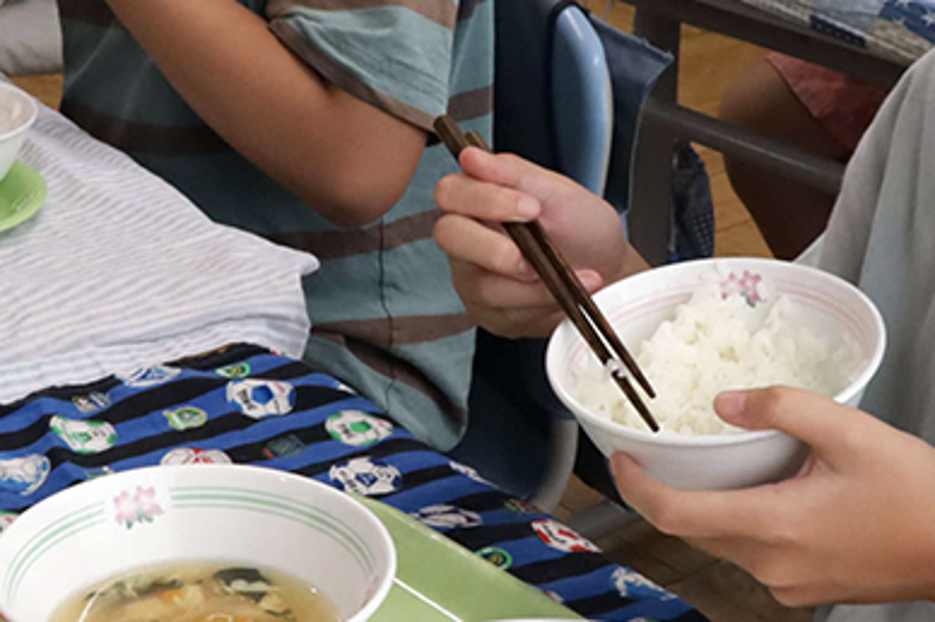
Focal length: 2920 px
Question: distance camera the miso soup bowl seen at (174, 536)
Answer: 110.3 centimetres

Question: distance camera the white rice bowl seen at (714, 360)
Answer: 114.7 centimetres

Question: distance camera pixel (143, 350)
Answer: 129.8 centimetres

Question: distance camera pixel (153, 608)
Answer: 107.4 centimetres

Question: distance camera pixel (574, 579)
Answer: 113.4 centimetres

